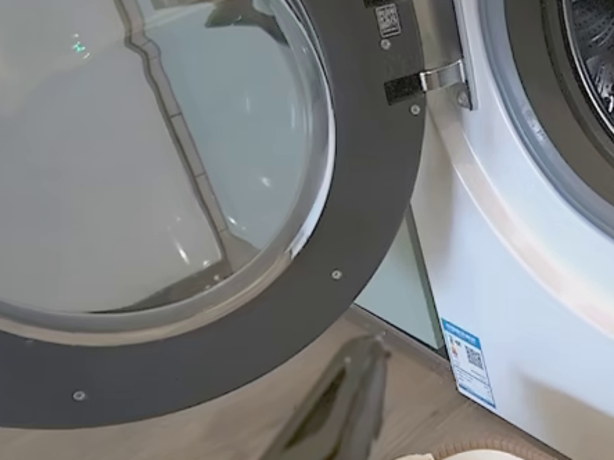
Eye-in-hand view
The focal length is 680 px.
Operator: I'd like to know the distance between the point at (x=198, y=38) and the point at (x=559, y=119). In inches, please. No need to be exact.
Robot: Approx. 10 inches.
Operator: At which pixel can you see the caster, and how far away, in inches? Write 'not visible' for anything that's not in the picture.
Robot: not visible
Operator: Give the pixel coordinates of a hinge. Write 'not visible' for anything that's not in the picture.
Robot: (x=423, y=28)
